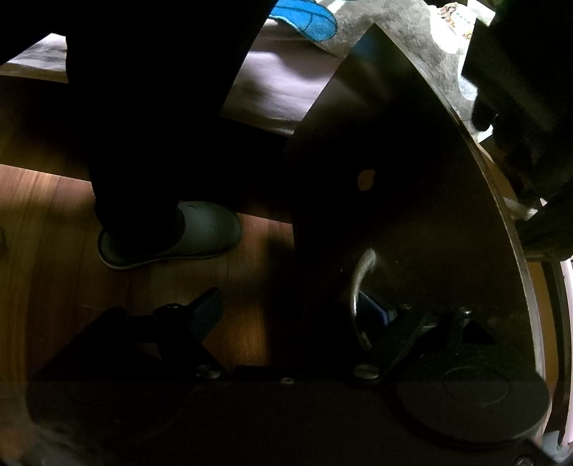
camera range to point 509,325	69 mm
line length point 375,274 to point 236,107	255 mm
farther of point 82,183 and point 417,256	point 82,183
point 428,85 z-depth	119 mm
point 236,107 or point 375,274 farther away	point 236,107
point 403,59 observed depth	136 mm
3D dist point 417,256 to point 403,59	124 mm
